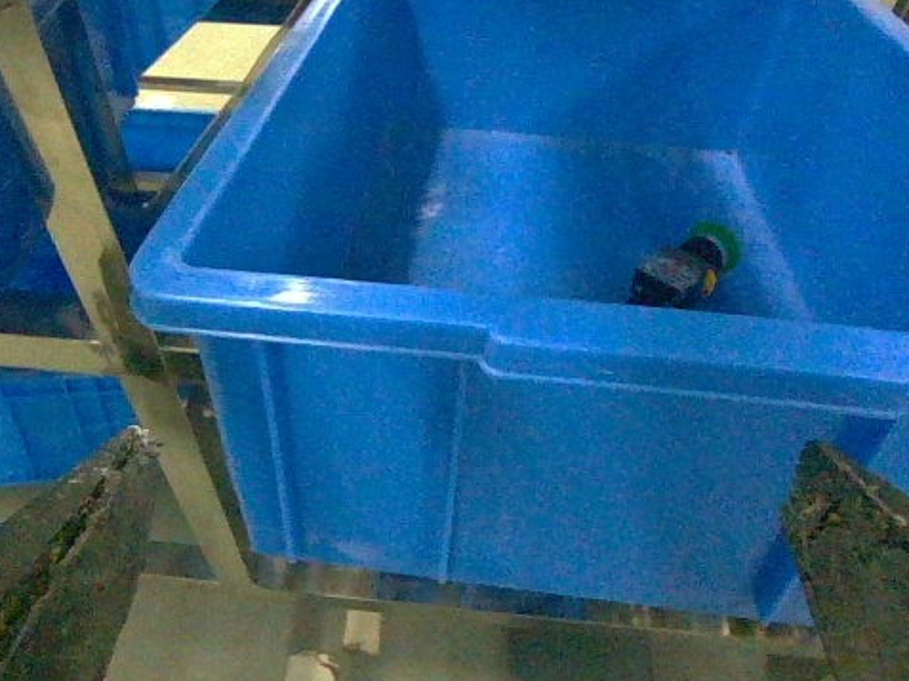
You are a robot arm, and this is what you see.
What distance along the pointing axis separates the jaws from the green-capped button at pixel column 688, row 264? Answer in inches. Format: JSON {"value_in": 14.0}
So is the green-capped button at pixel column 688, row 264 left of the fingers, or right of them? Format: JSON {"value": "right"}
